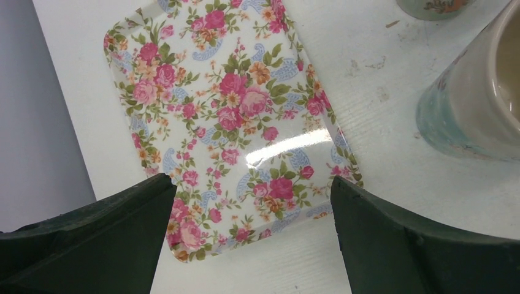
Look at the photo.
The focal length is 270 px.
Q1. The floral tray seen at (224, 101) on the left side of the tool? Write 1 for yes and 0 for no.
A1. 1

Q2. From the jaws, how far left or right is the tall cream ceramic mug seen at (468, 108)? Reply in plain English.
A2. 112 millimetres to the right, more or less.

Q3. Along the approach axis only, how far from the fingertips to the tall cream ceramic mug seen at (468, 108)? Reply in plain English.
A3. The tall cream ceramic mug seen at (468, 108) is 21 millimetres ahead.

Q4. What's the approach-axis offset to the floral tray seen at (224, 101) from the fingertips? Reply in plain English.
A4. 144 millimetres.

